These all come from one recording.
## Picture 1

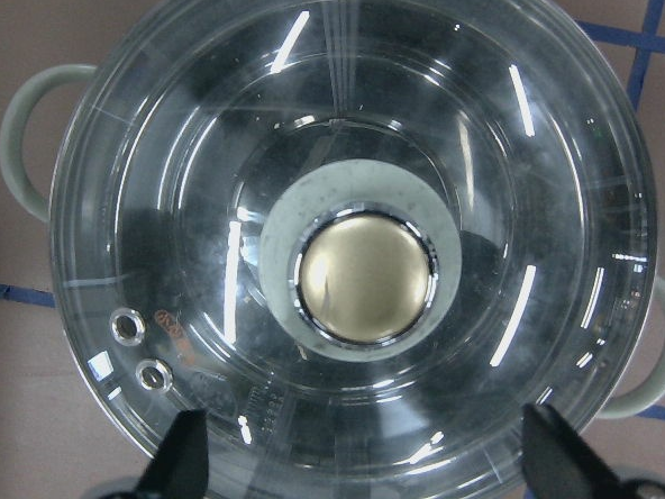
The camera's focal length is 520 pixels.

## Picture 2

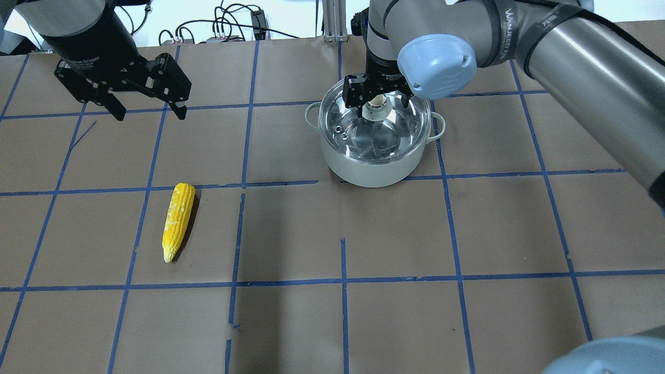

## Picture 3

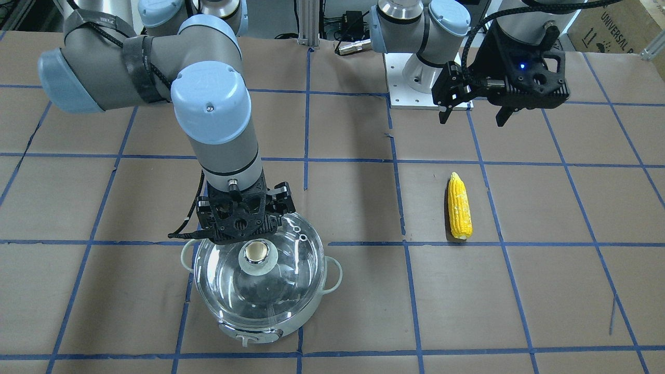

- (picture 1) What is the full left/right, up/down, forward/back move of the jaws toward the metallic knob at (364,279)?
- 0.0 cm to the right, 4.4 cm up, 0.5 cm back
